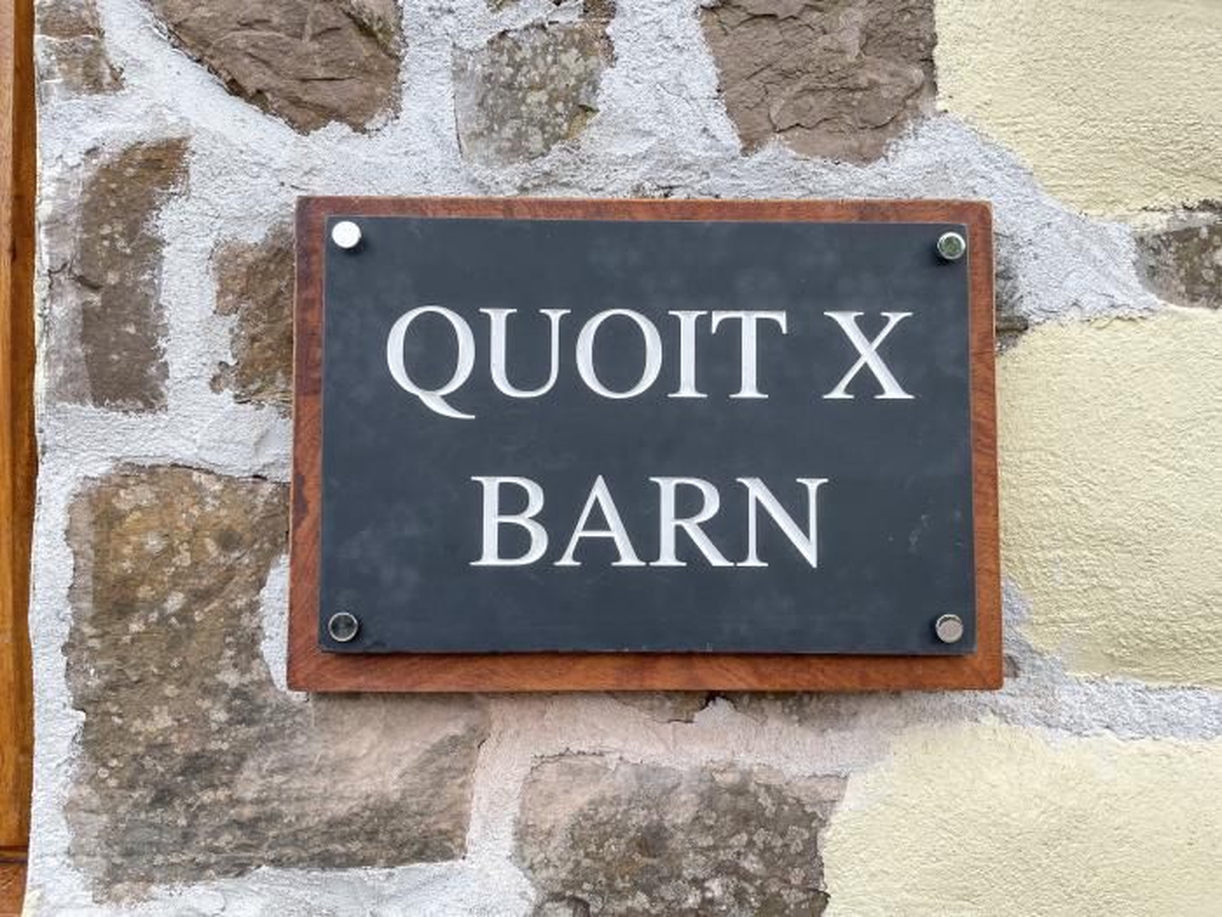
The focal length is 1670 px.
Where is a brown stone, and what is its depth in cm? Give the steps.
Position in the image: (226, 708)
Opposite edges: (72, 509), (365, 865)
Span in the image = sqrt((365 - 72)^2 + (865 - 509)^2) = 461 px
Physical span ≈ 21.9 cm
Depth = focal length * physical span / span in the image = 1670 * 21.9 / 461 = 79.3 cm
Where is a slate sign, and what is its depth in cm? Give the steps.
Position in the image: (645, 430)
Opposite edges: (299, 425), (990, 441)
Span in the image = sqrt((990 - 299)^2 + (441 - 425)^2) = 691 px
Physical span ≈ 32.6 cm
Depth = focal length * physical span / span in the image = 1670 * 32.6 / 691 = 78.8 cm
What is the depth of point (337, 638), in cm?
78.1
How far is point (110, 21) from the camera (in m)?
0.80
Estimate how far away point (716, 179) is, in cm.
81.5
